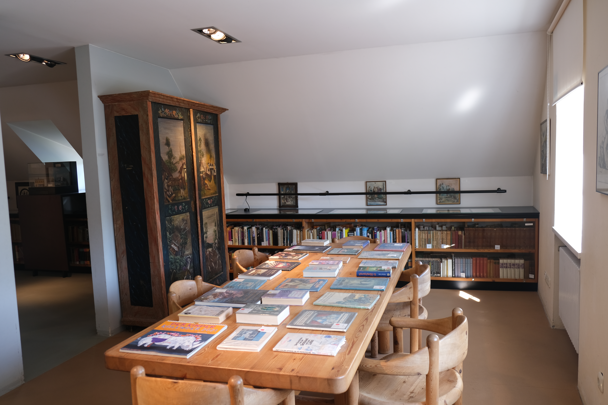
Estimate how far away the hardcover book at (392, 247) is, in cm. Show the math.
Edge pixels: (376, 246), (410, 246)
Physical span ≈ 28.8 cm
Span in pixels = 410 - 376 = 34 px
Focal length ≈ 460 px
Distance from the camera = focal length * physical span / span in pixels = 460 * 28.8 / 34 = 389.6 cm
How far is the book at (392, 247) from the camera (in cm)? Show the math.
Edge pixels: (377, 245), (410, 246)
Physical span ≈ 27.8 cm
Span in pixels = sqrt((410 - 377)^2 + (246 - 245)^2) = 33 px
Distance from the camera = focal length * physical span / span in pixels = 460 * 27.8 / 33 = 387.5 cm
